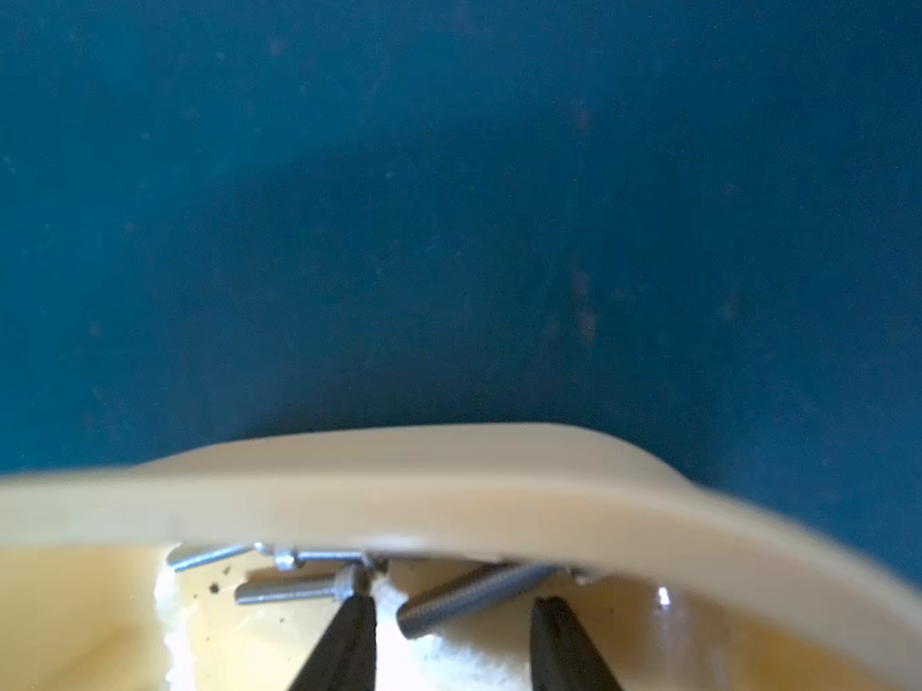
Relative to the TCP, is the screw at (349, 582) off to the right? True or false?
false
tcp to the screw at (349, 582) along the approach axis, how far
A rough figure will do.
Along where the gripper points, the separation between its tips and the screw at (349, 582) is 1 cm.
